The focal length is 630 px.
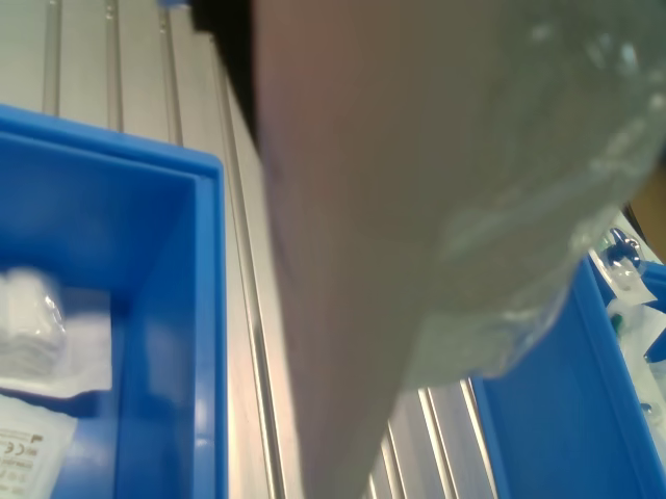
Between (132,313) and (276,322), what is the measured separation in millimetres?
96

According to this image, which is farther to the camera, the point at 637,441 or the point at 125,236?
the point at 637,441

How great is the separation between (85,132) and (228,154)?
209mm

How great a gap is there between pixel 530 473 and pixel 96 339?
280 millimetres

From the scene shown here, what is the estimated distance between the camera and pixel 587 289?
38.6 cm

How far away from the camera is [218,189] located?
278 millimetres

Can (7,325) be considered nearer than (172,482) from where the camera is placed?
No

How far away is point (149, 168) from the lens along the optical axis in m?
0.268

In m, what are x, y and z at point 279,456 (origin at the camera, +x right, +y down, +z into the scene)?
(-0.031, 0.122, 0.364)

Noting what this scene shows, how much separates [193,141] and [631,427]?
0.329 meters

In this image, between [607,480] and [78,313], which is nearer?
[78,313]

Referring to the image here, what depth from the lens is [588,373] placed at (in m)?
0.378

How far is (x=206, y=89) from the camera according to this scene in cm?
48.3

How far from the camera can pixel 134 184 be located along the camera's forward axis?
27.4 cm

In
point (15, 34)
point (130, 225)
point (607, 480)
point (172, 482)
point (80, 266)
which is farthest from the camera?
point (15, 34)

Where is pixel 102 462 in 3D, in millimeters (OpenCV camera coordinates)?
(-112, 107, 311)

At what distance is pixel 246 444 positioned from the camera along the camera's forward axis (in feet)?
1.174

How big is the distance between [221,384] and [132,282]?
0.129 metres

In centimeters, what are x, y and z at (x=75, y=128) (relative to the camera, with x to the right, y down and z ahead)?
(-10.2, -4.5, 25.3)

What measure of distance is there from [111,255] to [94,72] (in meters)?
0.181

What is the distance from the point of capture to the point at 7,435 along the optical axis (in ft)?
0.891

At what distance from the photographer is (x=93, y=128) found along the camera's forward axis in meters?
0.258

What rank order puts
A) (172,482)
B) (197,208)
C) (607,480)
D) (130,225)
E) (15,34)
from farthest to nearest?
(15,34) → (607,480) → (130,225) → (197,208) → (172,482)
